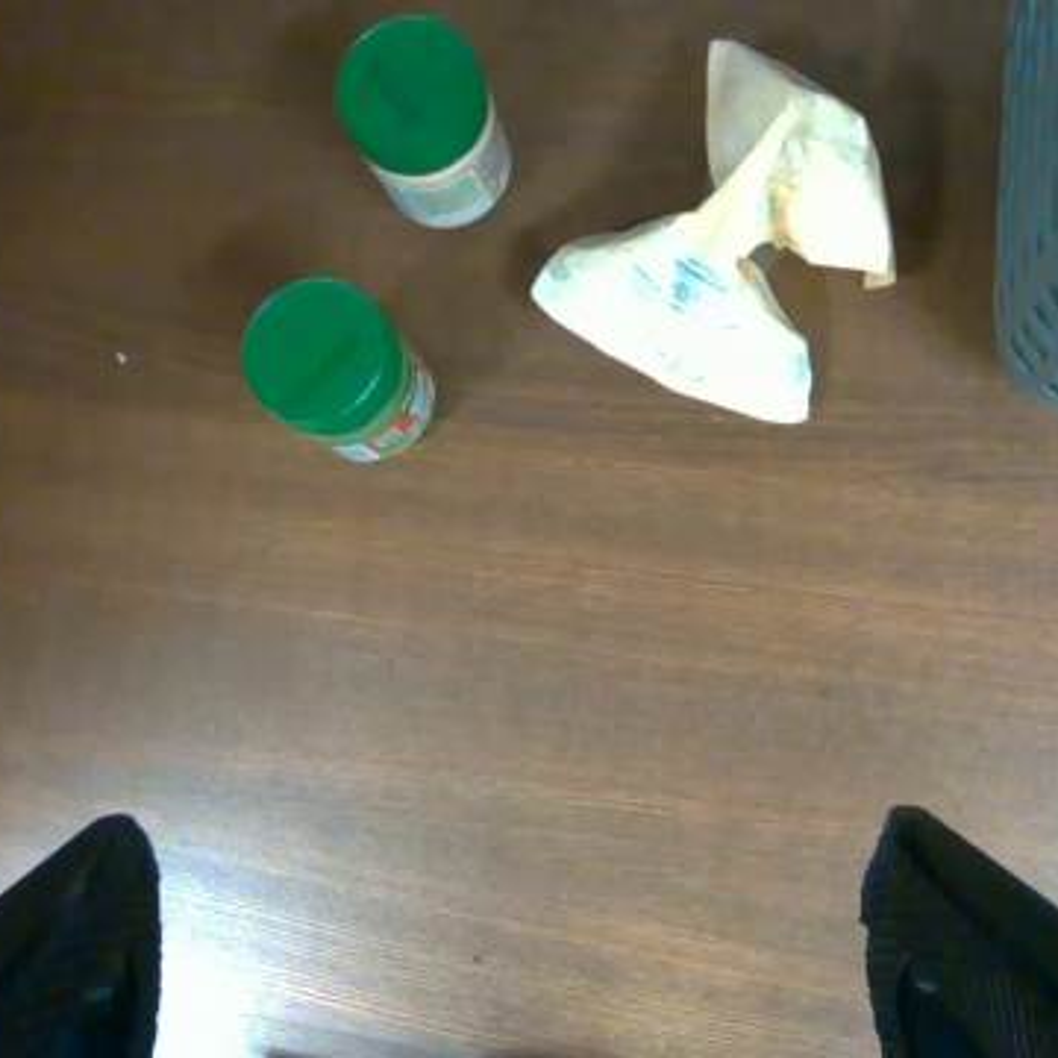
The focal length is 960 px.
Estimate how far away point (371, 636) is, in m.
0.479
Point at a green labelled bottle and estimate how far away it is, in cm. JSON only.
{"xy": [342, 383], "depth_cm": 41.0}
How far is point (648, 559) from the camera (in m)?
0.465
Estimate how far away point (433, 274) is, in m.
0.500
